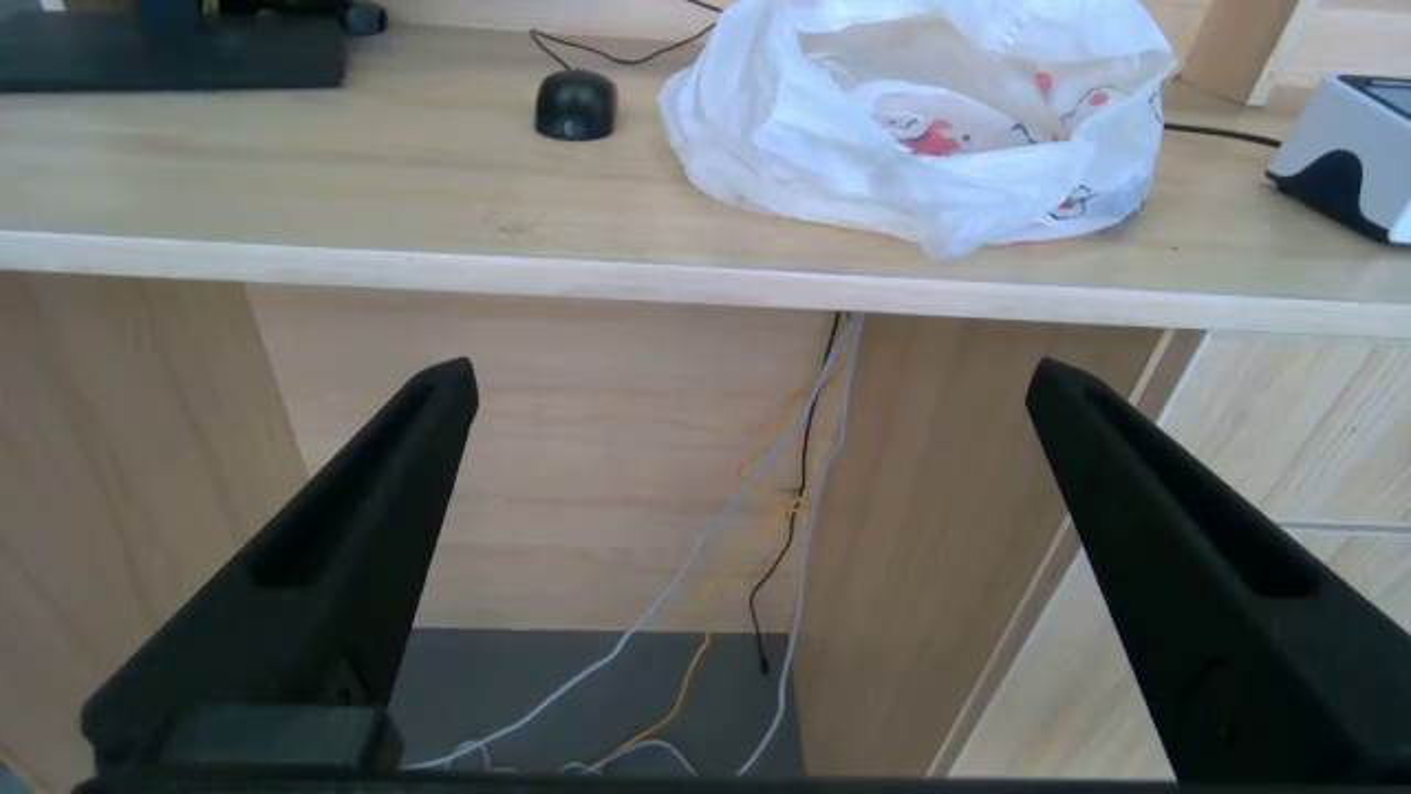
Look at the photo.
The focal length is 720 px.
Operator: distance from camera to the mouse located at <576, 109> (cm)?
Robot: About 43.8cm
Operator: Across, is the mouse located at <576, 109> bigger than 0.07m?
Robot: No
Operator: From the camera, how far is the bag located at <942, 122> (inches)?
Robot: About 17.0in
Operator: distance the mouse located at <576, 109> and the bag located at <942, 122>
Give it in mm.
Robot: About 223mm
